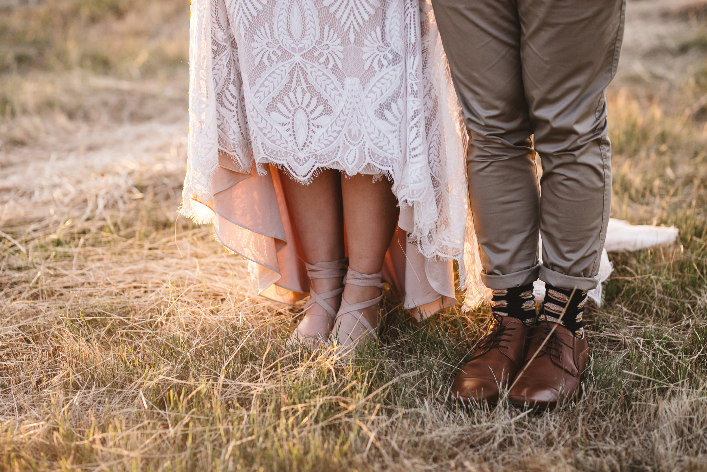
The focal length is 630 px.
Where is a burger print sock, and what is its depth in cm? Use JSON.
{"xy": [564, 306], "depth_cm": 115.3}
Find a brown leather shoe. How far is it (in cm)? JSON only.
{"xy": [550, 368], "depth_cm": 111.5}
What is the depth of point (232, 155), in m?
1.193
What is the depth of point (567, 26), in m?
0.982
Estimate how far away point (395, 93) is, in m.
1.096
